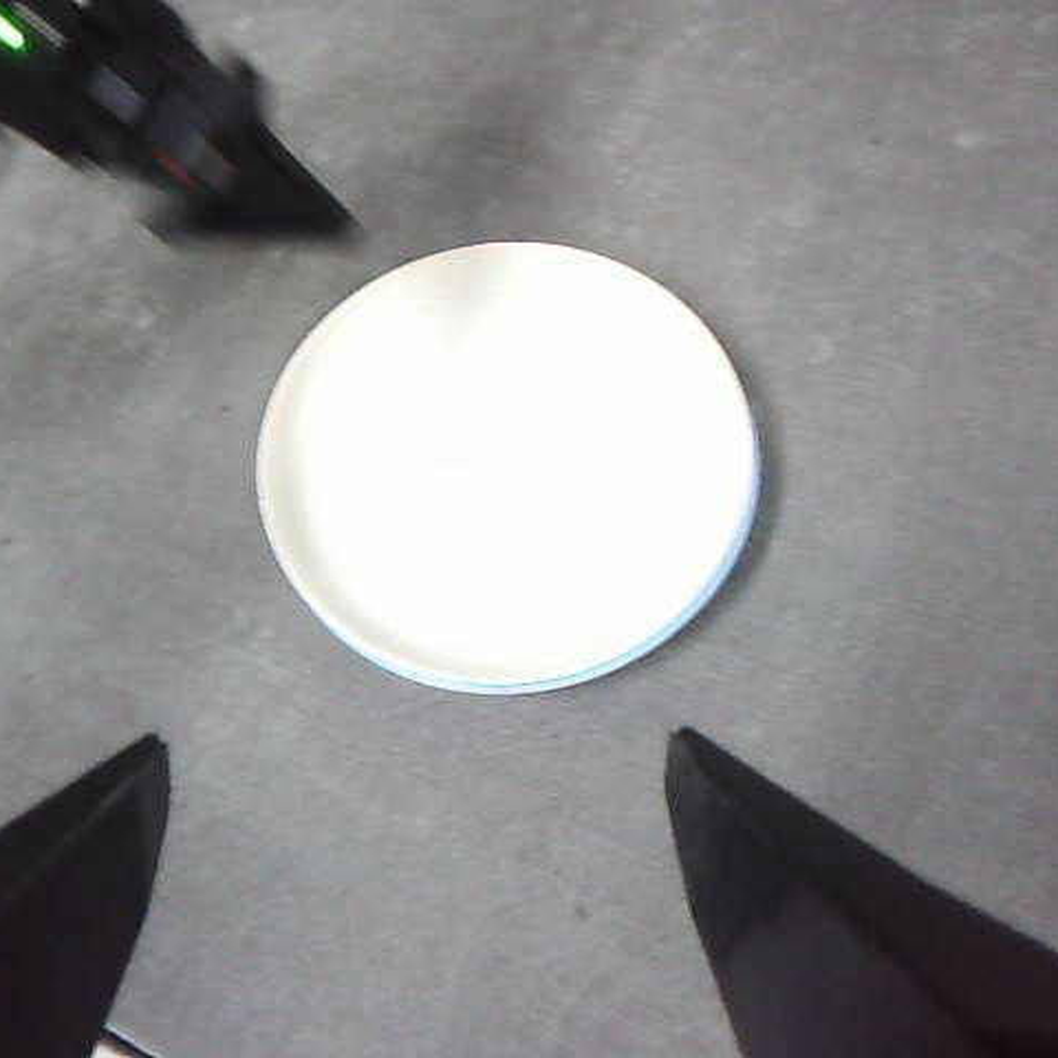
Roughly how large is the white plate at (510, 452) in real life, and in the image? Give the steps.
Real size ≈ 20.6 cm
Edge pixels: (272, 547), (743, 390)
Size in pixels = √((743 - 272)² + (547 - 390)²) = 496 px
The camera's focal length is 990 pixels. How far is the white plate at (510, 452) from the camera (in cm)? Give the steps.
Depth = focal length · real size / size in pixels = 990 · 20.6 / 496 = 41.1 cm
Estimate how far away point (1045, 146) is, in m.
0.46
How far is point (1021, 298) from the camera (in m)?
0.43
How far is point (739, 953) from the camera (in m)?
0.10
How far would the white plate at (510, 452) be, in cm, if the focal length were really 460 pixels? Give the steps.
Depth = focal length · real size / size in pixels = 460 · 20.6 / 496 = 19.1 cm
